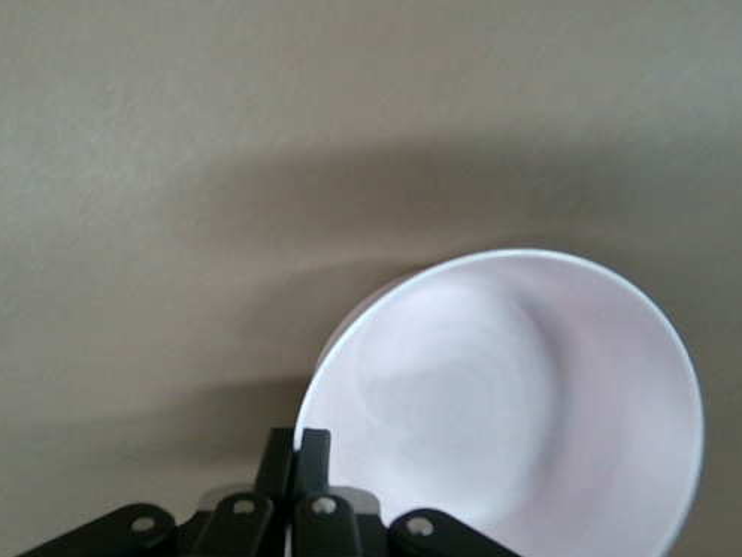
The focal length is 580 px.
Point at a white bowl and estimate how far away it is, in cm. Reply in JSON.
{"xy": [511, 389], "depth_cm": 18.5}
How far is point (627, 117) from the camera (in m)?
0.19
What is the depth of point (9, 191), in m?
0.18
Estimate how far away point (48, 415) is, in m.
0.20
